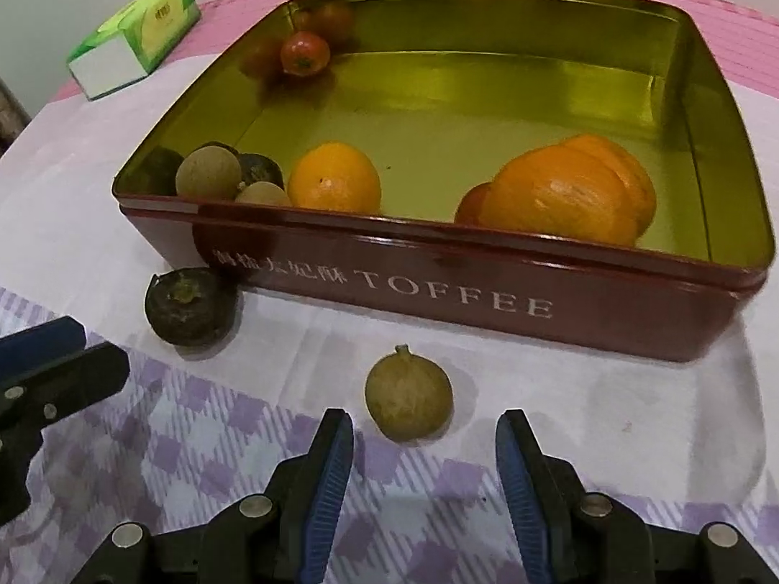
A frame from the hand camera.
<question>where is the small tan round fruit located at 408,389 relative to the dark wrinkled fruit located at 192,304 in camera left/right, up/down, forward/back terms? Give it in centimetres.</question>
<answer>Right 8 cm, down 2 cm, back 3 cm.</answer>
<question>The tomato located at 303,51 is fixed in place. Closer to the camera or farther from it: which way does the small tan round fruit located at 408,389 have to go to reach it?</question>
<answer>Farther.</answer>
<question>Is the small tan round fruit located at 408,389 thinner than 5 cm in width? Yes or no?</question>
<answer>Yes.</answer>
<question>Up or down: where is the tomato located at 303,51 in the image relative to the small tan round fruit located at 408,389?</question>
<answer>Up.</answer>
